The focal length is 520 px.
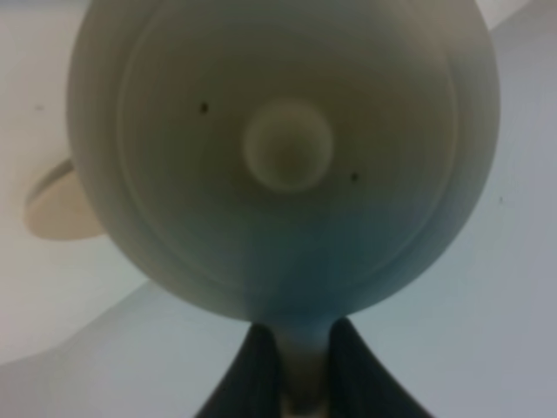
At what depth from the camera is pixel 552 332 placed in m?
0.414

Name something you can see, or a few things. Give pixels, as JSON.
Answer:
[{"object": "brown teapot", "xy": [287, 148]}]

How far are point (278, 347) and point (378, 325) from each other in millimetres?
382

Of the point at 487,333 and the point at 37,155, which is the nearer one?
the point at 37,155

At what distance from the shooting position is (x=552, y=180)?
395 millimetres

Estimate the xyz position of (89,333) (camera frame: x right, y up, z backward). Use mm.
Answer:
(-244, -157, -687)

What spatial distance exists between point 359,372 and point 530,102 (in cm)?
37.5

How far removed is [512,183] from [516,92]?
69 mm

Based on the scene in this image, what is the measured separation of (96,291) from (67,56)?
0.391 m

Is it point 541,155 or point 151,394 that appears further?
point 151,394

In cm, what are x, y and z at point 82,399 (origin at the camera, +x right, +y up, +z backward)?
(-25.8, -24.8, -70.3)

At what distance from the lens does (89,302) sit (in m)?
0.585

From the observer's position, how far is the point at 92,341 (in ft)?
2.257

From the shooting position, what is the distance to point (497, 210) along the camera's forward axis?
1.355ft

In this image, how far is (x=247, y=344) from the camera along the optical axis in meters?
0.103

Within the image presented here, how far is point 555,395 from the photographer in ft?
1.370

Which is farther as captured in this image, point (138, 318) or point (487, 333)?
point (138, 318)

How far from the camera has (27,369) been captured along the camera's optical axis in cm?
72.5
